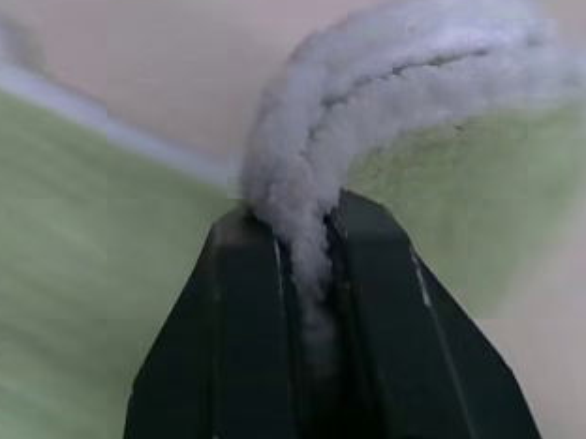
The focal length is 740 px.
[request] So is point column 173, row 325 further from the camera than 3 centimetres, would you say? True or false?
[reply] true
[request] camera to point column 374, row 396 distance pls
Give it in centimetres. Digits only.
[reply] 6.3
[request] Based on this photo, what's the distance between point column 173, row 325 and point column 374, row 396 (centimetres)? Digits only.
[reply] 2.0
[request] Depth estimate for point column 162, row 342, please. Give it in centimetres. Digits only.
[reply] 6.9
